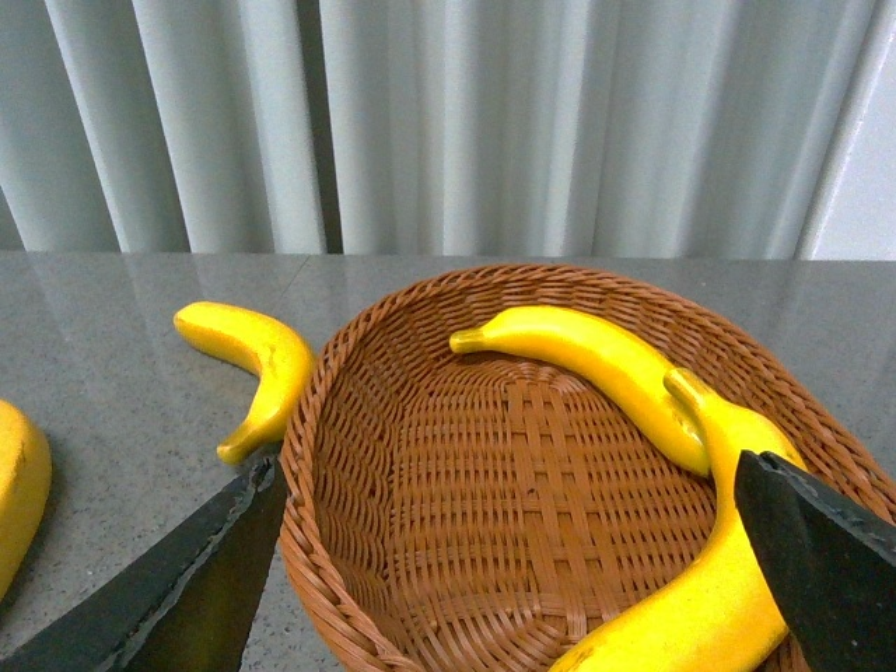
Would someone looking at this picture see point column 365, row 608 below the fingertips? Yes.
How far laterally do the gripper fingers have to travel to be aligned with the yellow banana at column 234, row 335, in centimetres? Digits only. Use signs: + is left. 16.0
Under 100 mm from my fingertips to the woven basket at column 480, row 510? No.
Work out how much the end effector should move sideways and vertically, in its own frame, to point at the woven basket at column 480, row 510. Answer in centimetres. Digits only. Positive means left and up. (-0.8, -14.4)
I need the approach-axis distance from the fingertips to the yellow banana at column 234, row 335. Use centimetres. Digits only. 26.5
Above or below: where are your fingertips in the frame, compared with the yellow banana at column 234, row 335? Below.
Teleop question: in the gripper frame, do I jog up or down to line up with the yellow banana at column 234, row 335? down
